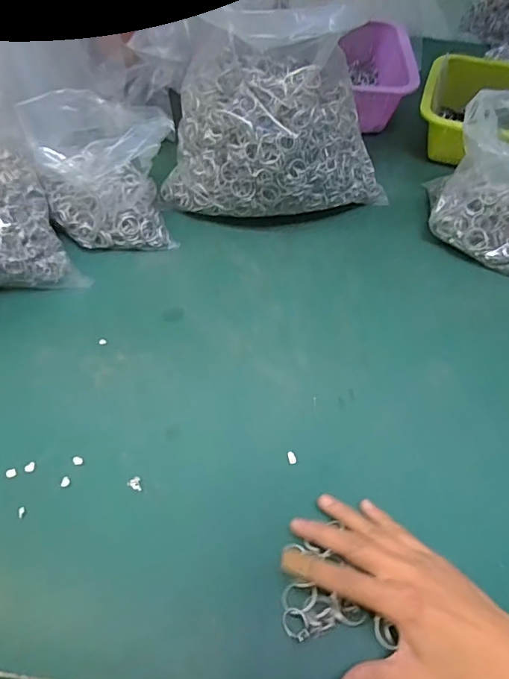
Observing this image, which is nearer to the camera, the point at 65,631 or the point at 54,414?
the point at 65,631

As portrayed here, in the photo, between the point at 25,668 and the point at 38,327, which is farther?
the point at 38,327

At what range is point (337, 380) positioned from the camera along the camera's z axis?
0.456 metres

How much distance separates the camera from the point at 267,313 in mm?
504

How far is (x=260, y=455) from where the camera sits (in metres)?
0.410

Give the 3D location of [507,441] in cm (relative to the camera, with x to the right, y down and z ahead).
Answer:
(21.6, 8.7, 42.0)

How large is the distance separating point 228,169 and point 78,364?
251 millimetres

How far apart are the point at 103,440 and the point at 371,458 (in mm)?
224

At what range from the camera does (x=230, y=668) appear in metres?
0.327

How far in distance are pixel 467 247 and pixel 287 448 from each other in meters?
0.312

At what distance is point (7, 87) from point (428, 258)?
19.11 inches

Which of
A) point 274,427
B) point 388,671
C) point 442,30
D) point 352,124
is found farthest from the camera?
point 442,30

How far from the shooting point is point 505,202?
0.535 meters

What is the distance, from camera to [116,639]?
332 millimetres

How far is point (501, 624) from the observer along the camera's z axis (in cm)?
30.1

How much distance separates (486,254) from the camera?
54.4 cm

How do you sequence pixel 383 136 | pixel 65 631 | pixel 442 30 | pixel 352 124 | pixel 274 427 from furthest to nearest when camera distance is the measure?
pixel 442 30, pixel 383 136, pixel 352 124, pixel 274 427, pixel 65 631

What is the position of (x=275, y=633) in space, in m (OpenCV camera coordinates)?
(0.015, 0.203, 0.340)

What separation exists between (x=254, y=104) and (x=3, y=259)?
0.283 meters

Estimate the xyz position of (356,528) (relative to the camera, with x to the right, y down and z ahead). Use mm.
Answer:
(73, 135, 351)

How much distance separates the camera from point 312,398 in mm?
444

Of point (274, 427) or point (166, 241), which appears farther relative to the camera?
point (166, 241)

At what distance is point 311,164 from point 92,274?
25.9cm
